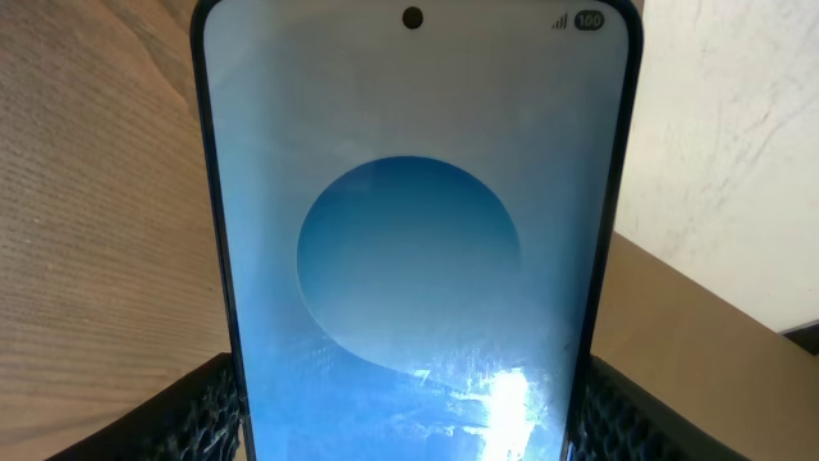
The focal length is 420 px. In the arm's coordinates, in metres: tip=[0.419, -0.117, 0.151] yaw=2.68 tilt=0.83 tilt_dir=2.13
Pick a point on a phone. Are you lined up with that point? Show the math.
Phone: pixel (416, 122)
Spot straight below the gripper: (408, 378)
Gap right in the picture ≈ 0.018 m
Gap up in the picture ≈ 0.051 m
Picture right, in the arm's axes = (cos(yaw), sin(yaw)) = (cos(2.68), sin(2.68)) = (-0.895, 0.445)
Picture up, in the arm's axes = (-sin(yaw), cos(yaw)) = (-0.445, -0.895)
Move = gap right · picture right + gap up · picture up = 0.018 · (-0.895, 0.445) + 0.051 · (-0.445, -0.895) = (-0.039, -0.038) m
Target = tip + move = (0.419, -0.117) + (-0.039, -0.038) = (0.380, -0.155) m
Length of the move = √((-0.039)² + (-0.038)²) = 0.054 m
Lined up (within 0.02 m)? 0.054 ≥ 0.02, so no
